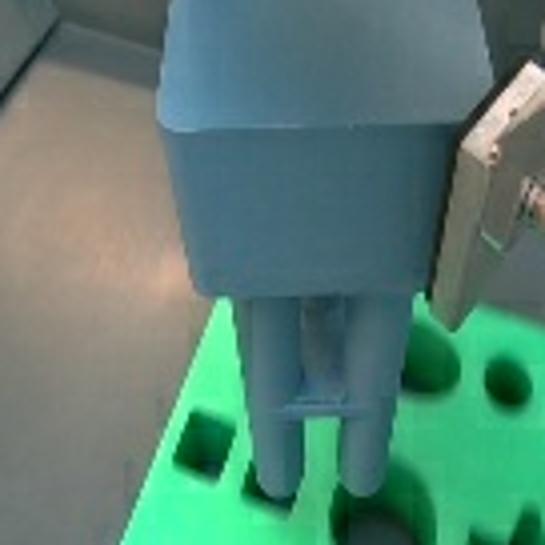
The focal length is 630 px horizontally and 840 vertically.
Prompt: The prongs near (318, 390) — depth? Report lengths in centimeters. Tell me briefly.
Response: The camera is 20 cm from the prongs near (318, 390).

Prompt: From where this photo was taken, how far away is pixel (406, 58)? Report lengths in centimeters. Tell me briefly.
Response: Depth: 12 cm.

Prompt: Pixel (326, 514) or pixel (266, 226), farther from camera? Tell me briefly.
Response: Pixel (326, 514) is further away.

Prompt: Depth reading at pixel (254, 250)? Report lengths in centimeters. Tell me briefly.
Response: 14 cm or so.

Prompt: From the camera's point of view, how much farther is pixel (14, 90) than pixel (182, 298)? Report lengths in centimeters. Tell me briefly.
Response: 11 cm, approximately.

